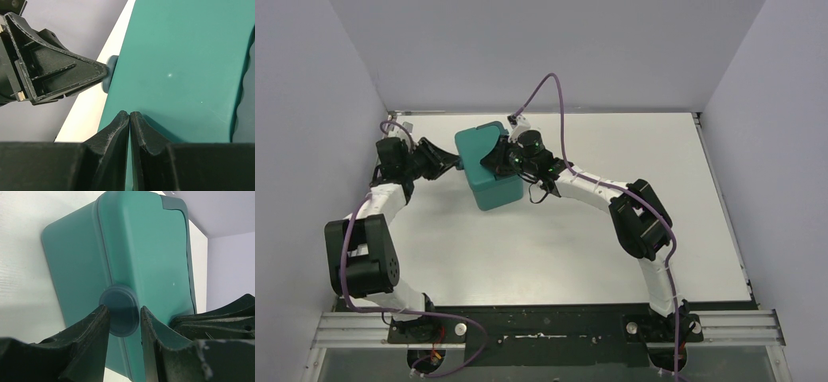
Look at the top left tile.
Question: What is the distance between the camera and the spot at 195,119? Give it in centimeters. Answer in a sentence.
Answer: In this image, the depth of the spot at 195,119 is roughly 12.8 cm.

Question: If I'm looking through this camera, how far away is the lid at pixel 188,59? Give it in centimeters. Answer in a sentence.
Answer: The lid at pixel 188,59 has a depth from the camera of 14.2 cm.

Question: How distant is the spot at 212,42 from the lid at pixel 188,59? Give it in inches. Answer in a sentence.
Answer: The spot at 212,42 lies at a distance from the lid at pixel 188,59 of about 0.9 in.

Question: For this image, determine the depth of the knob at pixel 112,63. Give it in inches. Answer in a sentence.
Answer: The knob at pixel 112,63 is at a depth of 7.7 in.

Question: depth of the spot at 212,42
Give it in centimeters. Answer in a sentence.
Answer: The camera sees the spot at 212,42 at a depth of 13.5 cm.

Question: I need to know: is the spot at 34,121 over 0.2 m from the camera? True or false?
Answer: true

